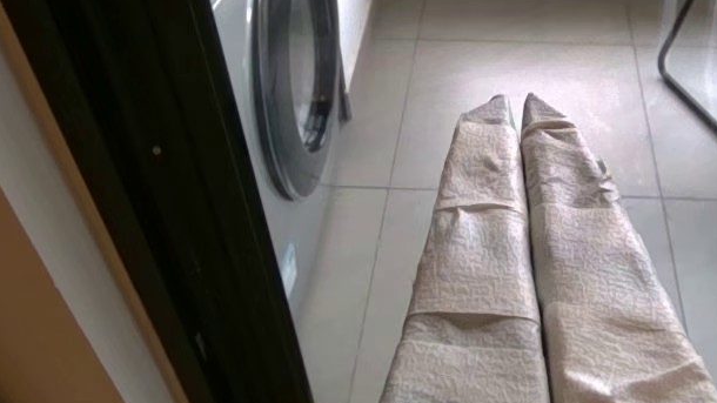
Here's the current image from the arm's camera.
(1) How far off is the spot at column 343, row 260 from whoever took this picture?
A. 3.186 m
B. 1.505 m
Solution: B. 1.505 m
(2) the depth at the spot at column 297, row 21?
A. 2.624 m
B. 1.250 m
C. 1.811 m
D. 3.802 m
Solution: B. 1.250 m
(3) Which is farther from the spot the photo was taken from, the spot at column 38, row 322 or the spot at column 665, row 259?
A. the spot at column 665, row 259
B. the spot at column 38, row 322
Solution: A. the spot at column 665, row 259
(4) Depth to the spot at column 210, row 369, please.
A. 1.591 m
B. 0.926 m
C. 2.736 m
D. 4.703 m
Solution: B. 0.926 m
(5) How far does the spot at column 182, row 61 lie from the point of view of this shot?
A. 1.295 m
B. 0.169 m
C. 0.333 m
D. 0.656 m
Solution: D. 0.656 m
